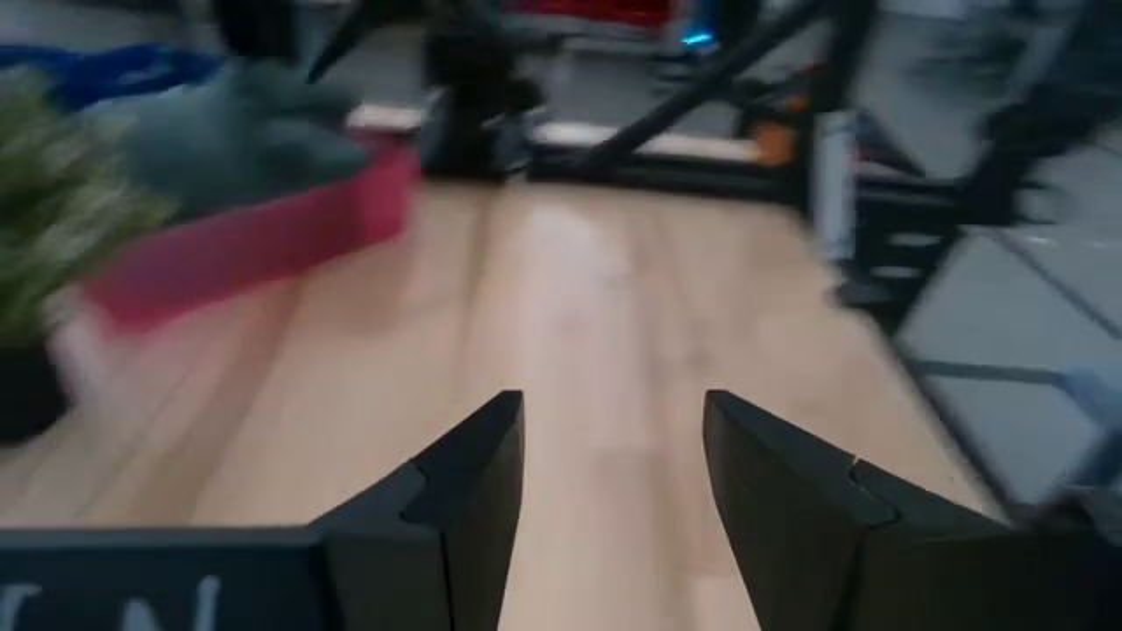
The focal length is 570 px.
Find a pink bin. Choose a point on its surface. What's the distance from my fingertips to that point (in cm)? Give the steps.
Where the fingertips would meet: at (618, 421), depth ≈ 11.0 cm
Pink bin: at (246, 237), depth ≈ 40.6 cm
Forward = object depth - fingertip depth = 40.6 - 11.0 = 29.6 cm
Right of the fingertips ≈ -24.0 cm
Down from the fingertips ≈ -8.0 cm
Distance = √(forward² + right² + down²) = √(29.6² + (-24.0)² + (-8.0)²) = 38.9 cm
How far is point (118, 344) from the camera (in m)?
0.362
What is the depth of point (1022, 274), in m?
2.037
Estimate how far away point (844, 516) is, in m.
0.062
